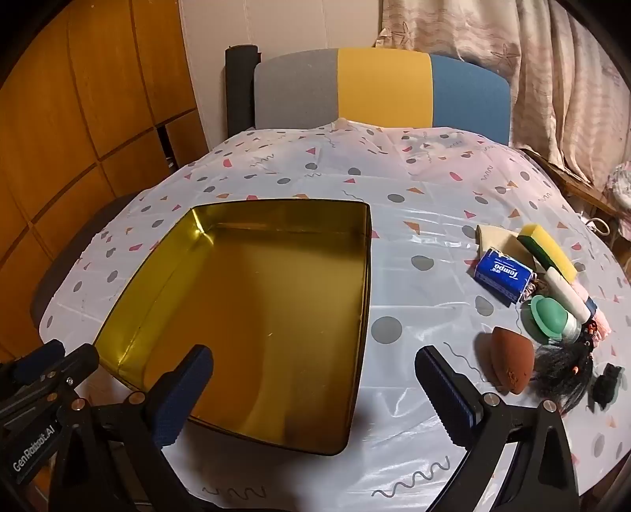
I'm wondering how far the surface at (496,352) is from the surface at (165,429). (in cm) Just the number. 25.8
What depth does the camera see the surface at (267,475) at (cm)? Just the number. 14.5
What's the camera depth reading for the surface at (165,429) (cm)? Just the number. 5.8
